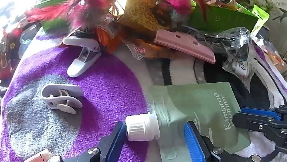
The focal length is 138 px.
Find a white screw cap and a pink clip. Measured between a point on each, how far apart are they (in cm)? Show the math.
White screw cap: pixel (142, 129), depth ~ 11.4 cm
Pink clip: pixel (185, 46), depth ~ 18.9 cm
Difference across the image ~ 11.0 cm
Depth difference = 18.9 - 11.4 = 7.5 cm
Distance = sqrt(difference across the image**2 + depth difference**2) = sqrt(11.0**2 + 7.5**2) = 13.3 cm
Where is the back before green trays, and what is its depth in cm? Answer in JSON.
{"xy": [223, 19], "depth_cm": 25.9}
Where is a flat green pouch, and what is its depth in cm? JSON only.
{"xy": [203, 106], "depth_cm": 14.1}
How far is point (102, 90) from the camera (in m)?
0.154
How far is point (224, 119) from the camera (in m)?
0.136
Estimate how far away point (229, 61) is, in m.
0.201
